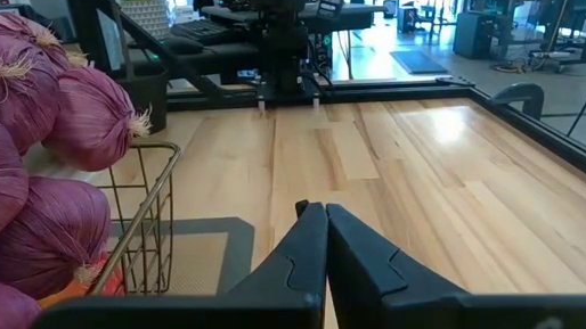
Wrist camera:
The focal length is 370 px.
Query: Is the spot at pixel 445,112 nearer to the camera than the purple produce at pixel 0,174, or the other way round?
Result: the purple produce at pixel 0,174
Query: Can you estimate how far the purple produce at pixel 0,174 is from the spot at pixel 222,41?
Result: 103.3 cm
Query: which of the spot at pixel 445,21 and the spot at pixel 90,47 does the camera see from farther away
Result: the spot at pixel 445,21
